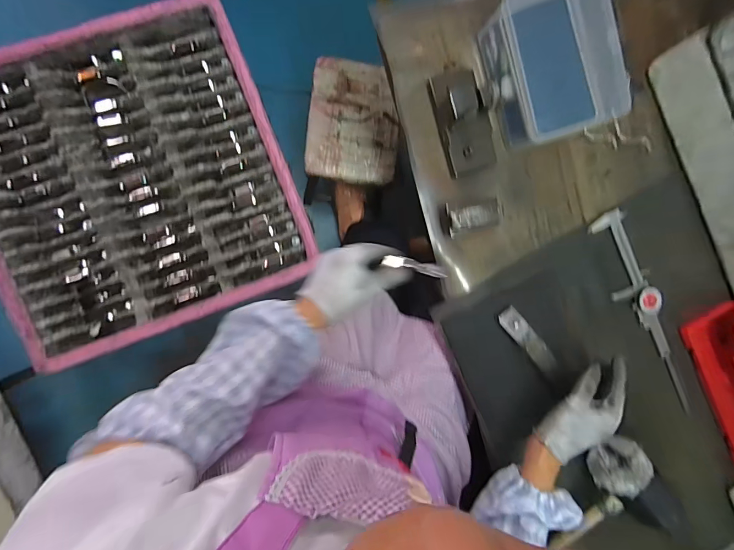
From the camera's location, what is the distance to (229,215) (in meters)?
0.730

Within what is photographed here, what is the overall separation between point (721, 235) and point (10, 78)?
48.31 inches

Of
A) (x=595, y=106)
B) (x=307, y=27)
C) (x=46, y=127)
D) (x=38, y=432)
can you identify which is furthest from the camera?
(x=307, y=27)

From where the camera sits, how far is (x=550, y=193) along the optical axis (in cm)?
54.3

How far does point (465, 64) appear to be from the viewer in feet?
1.689

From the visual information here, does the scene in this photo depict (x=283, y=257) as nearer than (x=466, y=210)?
No

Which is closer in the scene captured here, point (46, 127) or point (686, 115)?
point (686, 115)

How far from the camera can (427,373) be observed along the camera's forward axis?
59.4cm

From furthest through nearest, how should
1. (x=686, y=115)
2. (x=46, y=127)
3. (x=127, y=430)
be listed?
1. (x=46, y=127)
2. (x=686, y=115)
3. (x=127, y=430)

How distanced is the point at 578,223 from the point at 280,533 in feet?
1.775

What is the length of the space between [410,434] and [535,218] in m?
0.353

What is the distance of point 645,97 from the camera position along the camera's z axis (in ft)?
1.832

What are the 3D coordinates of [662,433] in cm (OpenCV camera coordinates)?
(47.6, 25.6, 59.8)

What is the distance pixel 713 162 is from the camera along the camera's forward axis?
20.54 inches

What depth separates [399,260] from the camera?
18.07 inches

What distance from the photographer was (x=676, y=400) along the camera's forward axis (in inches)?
23.16

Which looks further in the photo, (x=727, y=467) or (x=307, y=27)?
(x=307, y=27)

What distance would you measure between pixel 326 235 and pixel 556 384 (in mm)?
919

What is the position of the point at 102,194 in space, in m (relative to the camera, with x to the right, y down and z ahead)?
(-0.521, -0.157, 0.730)

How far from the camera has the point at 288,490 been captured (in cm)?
25.9

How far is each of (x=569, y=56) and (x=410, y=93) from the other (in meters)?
0.203

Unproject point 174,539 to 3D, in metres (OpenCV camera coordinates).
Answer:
(-0.102, 0.140, 0.196)

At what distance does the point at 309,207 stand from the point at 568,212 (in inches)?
34.33
